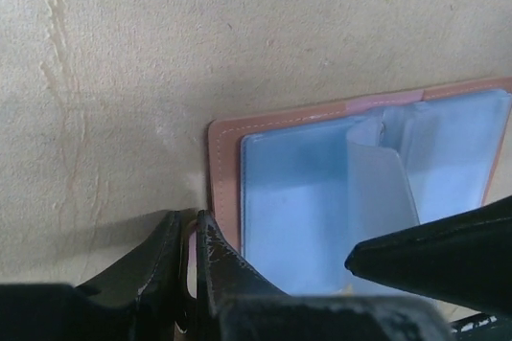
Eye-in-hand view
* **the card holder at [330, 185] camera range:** 0.164m
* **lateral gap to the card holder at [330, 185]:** 0.061m right
